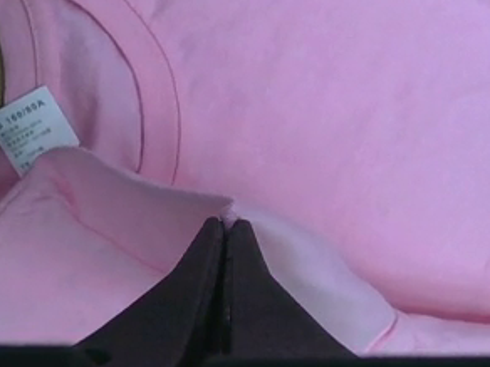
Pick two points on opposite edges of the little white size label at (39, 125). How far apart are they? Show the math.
True size ≈ 3.0 cm
Endpoints: (2, 147), (62, 113)
Size in the image = √((62 - 2)² + (147 - 113)²) = 69 px
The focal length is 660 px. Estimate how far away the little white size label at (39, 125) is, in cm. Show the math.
Distance = focal length · true size / size in the image = 660 · 3.0 / 69 = 28.7 cm
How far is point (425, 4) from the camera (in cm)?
37.1
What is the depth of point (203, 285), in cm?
10.1
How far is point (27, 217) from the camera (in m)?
0.28
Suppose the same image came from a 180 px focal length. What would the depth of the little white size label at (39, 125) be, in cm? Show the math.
Distance = focal length · true size / size in the image = 180 · 3.0 / 69 = 7.8 cm
